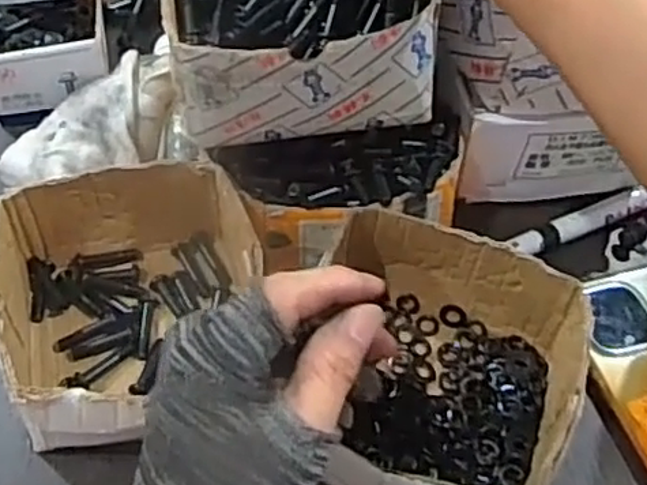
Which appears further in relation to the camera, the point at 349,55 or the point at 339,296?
the point at 349,55

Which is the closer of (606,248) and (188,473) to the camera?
(188,473)

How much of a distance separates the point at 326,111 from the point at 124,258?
0.169 metres

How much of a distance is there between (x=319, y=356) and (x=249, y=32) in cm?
19.1

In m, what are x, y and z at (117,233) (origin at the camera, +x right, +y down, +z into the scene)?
(-0.131, -0.006, 0.510)

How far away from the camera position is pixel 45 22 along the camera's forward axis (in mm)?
614

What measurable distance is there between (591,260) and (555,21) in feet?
0.893

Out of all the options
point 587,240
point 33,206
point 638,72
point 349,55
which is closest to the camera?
point 638,72

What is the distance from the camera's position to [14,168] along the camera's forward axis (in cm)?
51.9

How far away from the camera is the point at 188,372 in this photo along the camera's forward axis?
301 millimetres

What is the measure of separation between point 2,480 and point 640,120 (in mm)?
362

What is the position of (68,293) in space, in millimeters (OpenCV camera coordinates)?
(-157, 31, 493)

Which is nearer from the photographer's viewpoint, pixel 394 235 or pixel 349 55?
pixel 349 55

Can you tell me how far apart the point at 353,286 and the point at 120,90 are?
0.921ft

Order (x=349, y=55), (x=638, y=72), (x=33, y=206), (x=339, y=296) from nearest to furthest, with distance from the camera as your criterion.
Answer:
(x=638, y=72) < (x=339, y=296) < (x=349, y=55) < (x=33, y=206)

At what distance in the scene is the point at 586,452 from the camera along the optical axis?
46.5 cm

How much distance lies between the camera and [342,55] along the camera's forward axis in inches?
15.94

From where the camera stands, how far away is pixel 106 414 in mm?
396

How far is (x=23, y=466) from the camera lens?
17.32 inches

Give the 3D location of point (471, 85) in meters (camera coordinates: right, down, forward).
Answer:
(0.088, -0.094, 0.489)

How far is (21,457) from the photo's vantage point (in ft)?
1.450

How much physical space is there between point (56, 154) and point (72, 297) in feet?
0.315

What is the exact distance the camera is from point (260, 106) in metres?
0.435
